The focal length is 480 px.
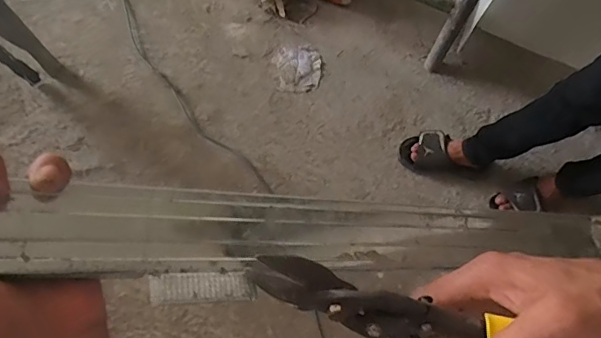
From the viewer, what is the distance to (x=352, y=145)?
4.992ft

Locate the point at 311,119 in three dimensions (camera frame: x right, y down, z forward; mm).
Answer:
(35, -161, 1538)

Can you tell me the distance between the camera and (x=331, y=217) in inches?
12.84

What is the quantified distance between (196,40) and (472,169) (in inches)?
38.84

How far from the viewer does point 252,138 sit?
4.939ft

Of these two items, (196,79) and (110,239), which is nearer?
(110,239)

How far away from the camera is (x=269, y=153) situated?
149.9cm

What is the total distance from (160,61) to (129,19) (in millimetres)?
204

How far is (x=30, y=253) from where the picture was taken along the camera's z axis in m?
0.236

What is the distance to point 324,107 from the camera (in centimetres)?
155.0

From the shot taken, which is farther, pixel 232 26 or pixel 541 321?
pixel 232 26

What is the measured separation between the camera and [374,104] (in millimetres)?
1546

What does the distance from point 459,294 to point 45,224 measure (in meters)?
0.246

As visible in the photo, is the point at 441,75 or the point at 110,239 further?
the point at 441,75

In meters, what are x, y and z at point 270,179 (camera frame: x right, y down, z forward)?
(-0.093, 0.032, 1.485)

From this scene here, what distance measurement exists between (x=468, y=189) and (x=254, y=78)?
772 millimetres

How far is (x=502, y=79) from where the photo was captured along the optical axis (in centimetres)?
156.2

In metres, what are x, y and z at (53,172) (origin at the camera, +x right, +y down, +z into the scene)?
(-0.124, 0.002, 0.239)

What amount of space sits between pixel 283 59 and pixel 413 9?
49.9cm

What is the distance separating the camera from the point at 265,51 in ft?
5.256

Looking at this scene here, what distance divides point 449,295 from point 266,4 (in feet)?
4.816
